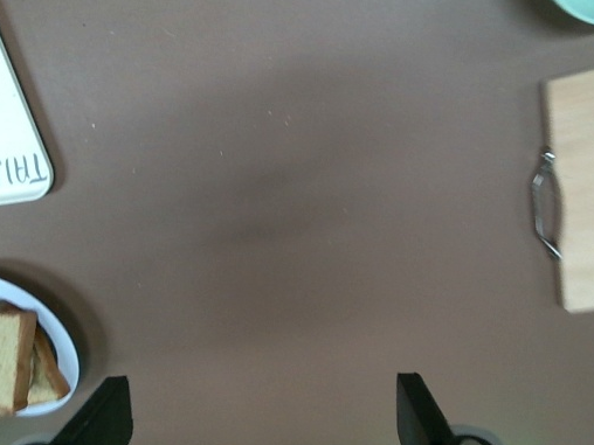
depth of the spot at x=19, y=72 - 44.1 cm
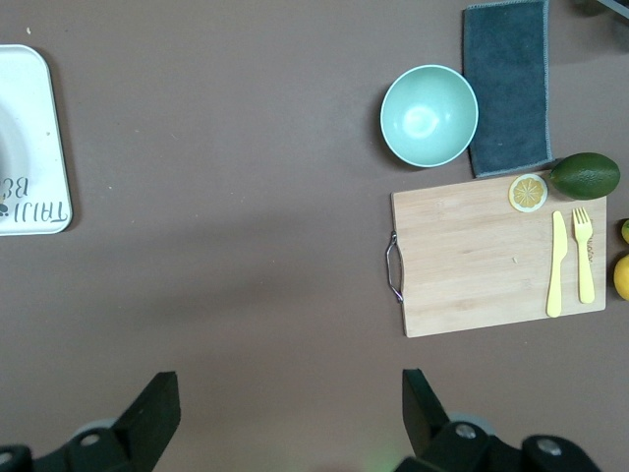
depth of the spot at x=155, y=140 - 55.7 cm
